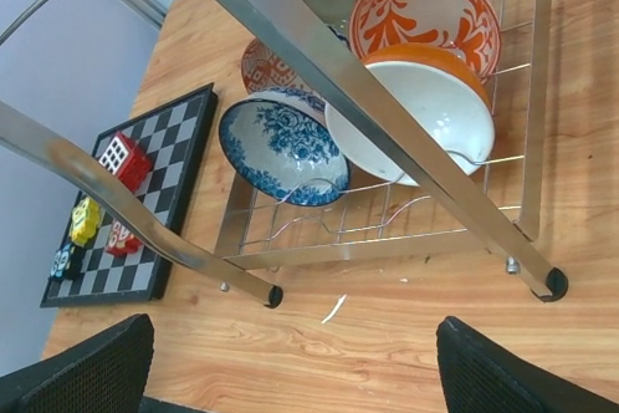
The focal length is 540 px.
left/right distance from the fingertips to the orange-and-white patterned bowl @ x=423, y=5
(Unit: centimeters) Measured left/right from the fingertips, the orange-and-white patterned bowl @ x=423, y=5 sits 9.0 cm to the right.
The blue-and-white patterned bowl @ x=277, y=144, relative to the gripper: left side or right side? The blue-and-white patterned bowl @ x=277, y=144 lies to the gripper's left.
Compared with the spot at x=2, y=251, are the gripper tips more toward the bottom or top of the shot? The gripper tips are closer to the bottom edge than the spot at x=2, y=251.
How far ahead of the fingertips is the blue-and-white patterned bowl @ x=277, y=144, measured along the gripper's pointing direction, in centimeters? The forward offset of the blue-and-white patterned bowl @ x=277, y=144 from the gripper's fingertips along the gripper's pointing direction is 31.5 cm.
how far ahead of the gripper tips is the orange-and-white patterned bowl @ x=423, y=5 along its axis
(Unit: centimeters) The gripper's remaining advance to be level with the orange-and-white patterned bowl @ x=423, y=5 is 33.9 cm.
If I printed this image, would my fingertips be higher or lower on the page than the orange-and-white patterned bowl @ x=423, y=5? In the image, the fingertips appear lower than the orange-and-white patterned bowl @ x=423, y=5.
